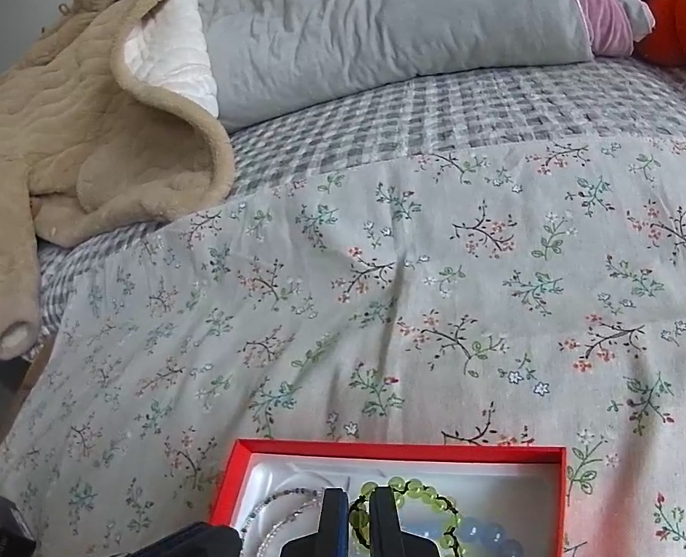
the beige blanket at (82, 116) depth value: 31.6 inches
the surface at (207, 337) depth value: 16.8 inches
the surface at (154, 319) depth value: 20.0 inches
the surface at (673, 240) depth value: 11.4 inches
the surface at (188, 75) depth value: 23.4 inches
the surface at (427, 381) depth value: 10.9 inches
